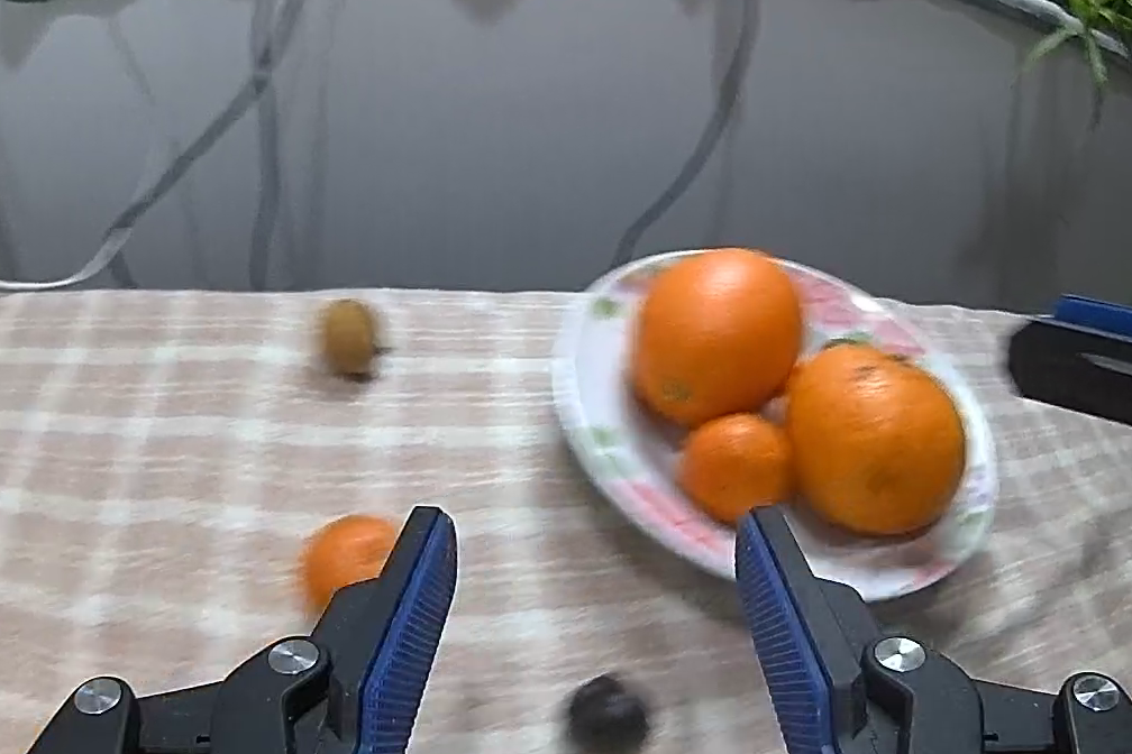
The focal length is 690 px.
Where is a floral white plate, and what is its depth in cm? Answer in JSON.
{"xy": [610, 486], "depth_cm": 20.7}
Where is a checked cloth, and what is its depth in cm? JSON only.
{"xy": [48, 497], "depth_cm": 18.6}
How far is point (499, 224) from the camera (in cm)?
46.7
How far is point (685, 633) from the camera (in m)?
0.209
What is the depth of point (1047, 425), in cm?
32.6
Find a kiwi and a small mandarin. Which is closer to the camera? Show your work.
Kiwi: at (352, 337), depth: about 25.4 cm
Small mandarin: at (736, 463), depth: about 21.8 cm
Compare the depths: 21.8 < 25.4
Closer: small mandarin
